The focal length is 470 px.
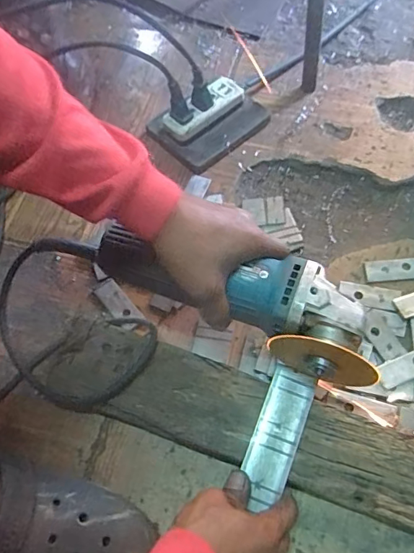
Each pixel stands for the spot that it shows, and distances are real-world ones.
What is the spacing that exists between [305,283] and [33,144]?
22.1 cm

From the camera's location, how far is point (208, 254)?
1.209 ft

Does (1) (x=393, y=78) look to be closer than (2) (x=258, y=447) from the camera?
No

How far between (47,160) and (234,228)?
0.470ft

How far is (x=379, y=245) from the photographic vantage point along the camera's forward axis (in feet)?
1.744

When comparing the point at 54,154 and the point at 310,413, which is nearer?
the point at 54,154

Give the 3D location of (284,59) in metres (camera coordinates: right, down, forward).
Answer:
(0.110, -0.302, 0.691)

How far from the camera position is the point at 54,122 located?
1.071 ft

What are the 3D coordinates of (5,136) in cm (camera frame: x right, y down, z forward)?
(-13.1, -9.0, 32.6)

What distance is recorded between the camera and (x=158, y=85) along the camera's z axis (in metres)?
0.697

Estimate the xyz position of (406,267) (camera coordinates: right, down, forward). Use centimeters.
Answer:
(22.0, -0.9, 51.5)

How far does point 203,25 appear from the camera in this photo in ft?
2.454

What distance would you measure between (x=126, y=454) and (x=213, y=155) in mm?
367

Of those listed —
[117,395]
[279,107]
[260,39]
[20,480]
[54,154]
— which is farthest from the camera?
[260,39]

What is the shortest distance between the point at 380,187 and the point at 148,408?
383 mm

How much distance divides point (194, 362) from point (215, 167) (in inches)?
10.78

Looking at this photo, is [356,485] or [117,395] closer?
[356,485]

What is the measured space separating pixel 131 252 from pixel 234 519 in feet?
0.761

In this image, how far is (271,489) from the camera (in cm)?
38.3

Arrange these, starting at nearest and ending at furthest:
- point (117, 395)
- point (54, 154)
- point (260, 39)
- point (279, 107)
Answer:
point (54, 154)
point (117, 395)
point (279, 107)
point (260, 39)

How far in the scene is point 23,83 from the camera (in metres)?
0.324

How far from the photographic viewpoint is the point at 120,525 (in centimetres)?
37.6

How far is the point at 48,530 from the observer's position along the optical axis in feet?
1.185
